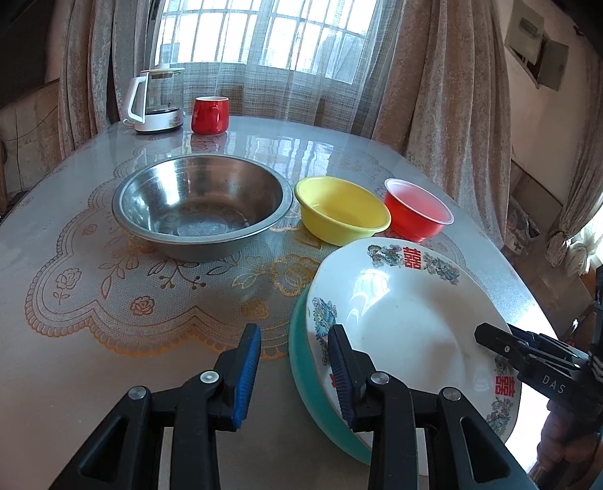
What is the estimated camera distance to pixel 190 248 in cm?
17.3

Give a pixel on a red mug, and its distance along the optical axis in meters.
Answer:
[210, 115], 0.464 meters

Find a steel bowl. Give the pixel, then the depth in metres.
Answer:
(199, 210), 0.264 metres

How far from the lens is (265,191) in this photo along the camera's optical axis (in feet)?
0.862

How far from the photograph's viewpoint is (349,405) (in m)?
0.067

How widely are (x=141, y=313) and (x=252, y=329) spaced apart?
4.39 inches

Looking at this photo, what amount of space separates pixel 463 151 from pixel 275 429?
1.117 metres

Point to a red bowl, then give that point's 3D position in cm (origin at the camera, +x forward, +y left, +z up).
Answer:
(416, 212), at (28.2, -14.4, 4.3)

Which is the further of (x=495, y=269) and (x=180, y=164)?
(x=495, y=269)

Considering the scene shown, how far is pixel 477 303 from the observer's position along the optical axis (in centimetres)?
18.9

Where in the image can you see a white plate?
(407, 318)

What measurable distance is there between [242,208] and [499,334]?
0.292m

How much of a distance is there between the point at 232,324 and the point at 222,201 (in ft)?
0.534

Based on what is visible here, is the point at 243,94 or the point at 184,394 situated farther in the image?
the point at 243,94

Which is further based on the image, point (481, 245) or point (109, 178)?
point (481, 245)

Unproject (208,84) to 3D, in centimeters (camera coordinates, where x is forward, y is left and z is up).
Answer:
(79.6, 36.9, 66.7)

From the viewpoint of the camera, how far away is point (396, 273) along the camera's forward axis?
0.204 metres

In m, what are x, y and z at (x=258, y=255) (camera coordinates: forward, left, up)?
(0.236, 0.042, -0.010)

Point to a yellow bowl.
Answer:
(341, 212)

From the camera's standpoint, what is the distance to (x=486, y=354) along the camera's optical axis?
0.153 m

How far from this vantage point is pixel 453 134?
0.805 meters

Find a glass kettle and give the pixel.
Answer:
(157, 101)

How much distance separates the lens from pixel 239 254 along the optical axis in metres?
0.231
